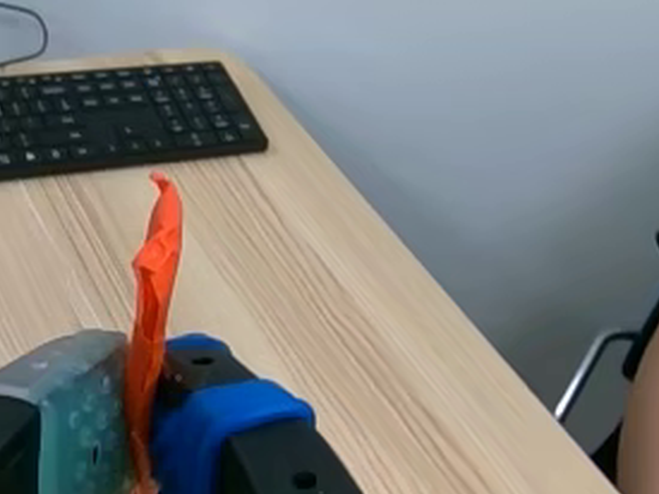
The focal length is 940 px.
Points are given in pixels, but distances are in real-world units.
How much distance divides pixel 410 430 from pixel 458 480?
0.143 ft

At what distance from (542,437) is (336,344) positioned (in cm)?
14.4

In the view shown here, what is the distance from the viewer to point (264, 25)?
0.870 m

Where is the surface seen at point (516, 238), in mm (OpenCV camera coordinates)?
(181, -6, 950)

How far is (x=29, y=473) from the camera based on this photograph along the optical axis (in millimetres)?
94

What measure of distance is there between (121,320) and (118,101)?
0.237 meters

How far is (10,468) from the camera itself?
9.0 cm

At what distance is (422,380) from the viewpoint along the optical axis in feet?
2.018

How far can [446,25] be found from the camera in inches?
33.13

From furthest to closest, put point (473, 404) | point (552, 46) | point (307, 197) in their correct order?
point (552, 46), point (307, 197), point (473, 404)

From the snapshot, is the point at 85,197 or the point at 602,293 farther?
the point at 602,293

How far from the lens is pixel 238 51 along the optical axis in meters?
0.888

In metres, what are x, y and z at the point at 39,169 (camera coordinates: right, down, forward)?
(-0.215, -0.058, 0.689)

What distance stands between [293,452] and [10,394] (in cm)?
3.2

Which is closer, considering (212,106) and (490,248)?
(212,106)

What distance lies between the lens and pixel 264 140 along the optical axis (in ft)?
2.540

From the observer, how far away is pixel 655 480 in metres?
0.674

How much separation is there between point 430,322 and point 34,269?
27.3cm

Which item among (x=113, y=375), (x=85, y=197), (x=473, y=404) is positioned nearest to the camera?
(x=113, y=375)

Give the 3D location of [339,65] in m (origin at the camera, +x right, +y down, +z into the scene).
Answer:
(0.007, -0.162, 0.879)

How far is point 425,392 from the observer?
60.7 cm

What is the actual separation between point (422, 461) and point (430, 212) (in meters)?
0.423

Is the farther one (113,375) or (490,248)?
(490,248)
